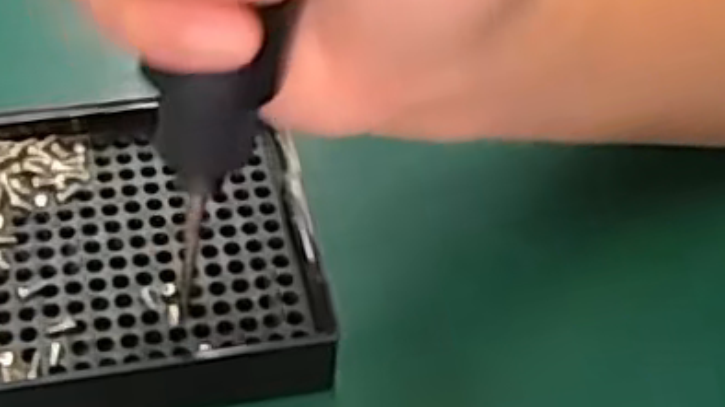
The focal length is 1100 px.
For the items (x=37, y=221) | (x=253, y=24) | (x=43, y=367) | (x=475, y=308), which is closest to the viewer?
(x=253, y=24)

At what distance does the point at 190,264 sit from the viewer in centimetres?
28.7

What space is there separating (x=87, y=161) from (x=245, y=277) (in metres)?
0.059

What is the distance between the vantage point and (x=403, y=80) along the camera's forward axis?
22.1 cm

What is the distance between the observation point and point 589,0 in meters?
0.246

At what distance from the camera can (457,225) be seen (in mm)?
334

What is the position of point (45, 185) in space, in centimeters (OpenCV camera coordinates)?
(-8.7, -0.5, 29.7)

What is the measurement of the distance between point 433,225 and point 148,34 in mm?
153

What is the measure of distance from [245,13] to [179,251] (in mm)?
108

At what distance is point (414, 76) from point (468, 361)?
0.380 feet

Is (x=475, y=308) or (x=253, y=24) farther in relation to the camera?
(x=475, y=308)

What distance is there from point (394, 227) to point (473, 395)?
56 millimetres

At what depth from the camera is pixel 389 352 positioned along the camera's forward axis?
0.311 m

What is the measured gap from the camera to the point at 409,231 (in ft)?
1.086

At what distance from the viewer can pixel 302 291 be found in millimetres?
287

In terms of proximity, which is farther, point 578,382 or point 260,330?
point 578,382

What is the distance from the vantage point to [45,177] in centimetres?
29.9

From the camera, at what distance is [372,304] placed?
0.316 m

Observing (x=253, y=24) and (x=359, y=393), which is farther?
(x=359, y=393)

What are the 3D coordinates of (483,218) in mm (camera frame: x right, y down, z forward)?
(36, 4, 336)

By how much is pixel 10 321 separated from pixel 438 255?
12.6 cm

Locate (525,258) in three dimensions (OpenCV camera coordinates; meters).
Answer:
(0.048, 0.016, 0.330)

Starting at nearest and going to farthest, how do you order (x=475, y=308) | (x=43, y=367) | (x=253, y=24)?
(x=253, y=24) < (x=43, y=367) < (x=475, y=308)
